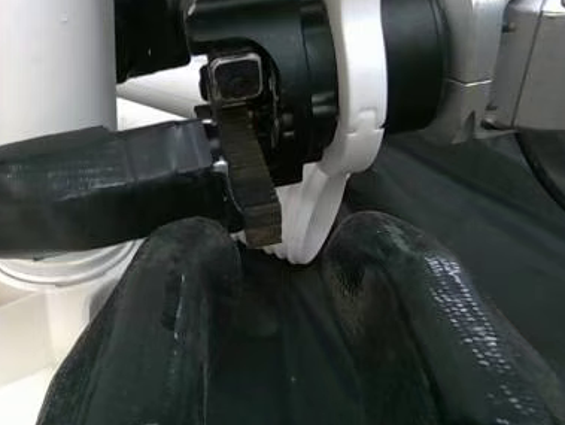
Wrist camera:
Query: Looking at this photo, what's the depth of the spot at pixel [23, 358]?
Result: 0.169 m
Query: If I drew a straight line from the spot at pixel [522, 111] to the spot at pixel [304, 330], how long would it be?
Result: 0.091 m
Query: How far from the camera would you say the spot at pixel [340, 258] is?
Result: 0.094 m
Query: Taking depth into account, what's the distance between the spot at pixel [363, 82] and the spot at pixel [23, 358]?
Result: 0.120 m
